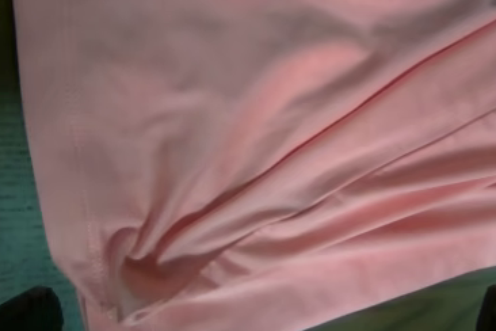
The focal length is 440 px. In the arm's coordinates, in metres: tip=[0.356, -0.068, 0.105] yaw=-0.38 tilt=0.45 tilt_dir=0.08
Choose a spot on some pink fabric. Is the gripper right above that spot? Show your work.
Pink fabric: pixel (329, 133)
Spot straight below the gripper: (160, 168)
Offset right in the image ≈ 0.084 m
Offset up in the image ≈ 0.010 m
Image right, in the arm's axes = (cos(yaw), sin(yaw)) = (cos(-0.38), sin(-0.38)) = (0.929, -0.371)
Image up, in the arm's axes = (-sin(yaw), cos(yaw)) = (0.371, 0.929)
Move = offset right × image right + offset up × image up = 0.084 × (0.929, -0.371) + 0.010 × (0.371, 0.929) = (0.082, -0.022) m
Target = tip + move = (0.356, -0.068) + (0.082, -0.022) = (0.438, -0.090) m
Length of the move = √(0.082² + (-0.022)²) = 0.085 m
Lined up (within 0.02 m)? 0.085 ≥ 0.02, so no
